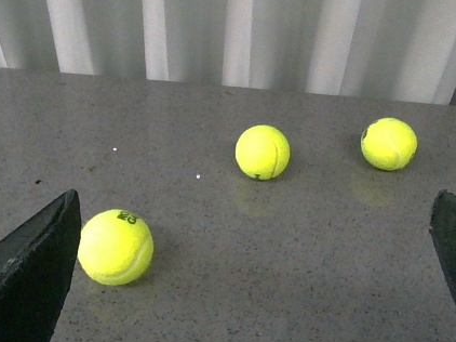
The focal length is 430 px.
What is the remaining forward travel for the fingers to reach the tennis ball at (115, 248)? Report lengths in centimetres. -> about 18.5 cm
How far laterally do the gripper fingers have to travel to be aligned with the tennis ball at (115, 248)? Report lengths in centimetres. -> left: 9.2 cm
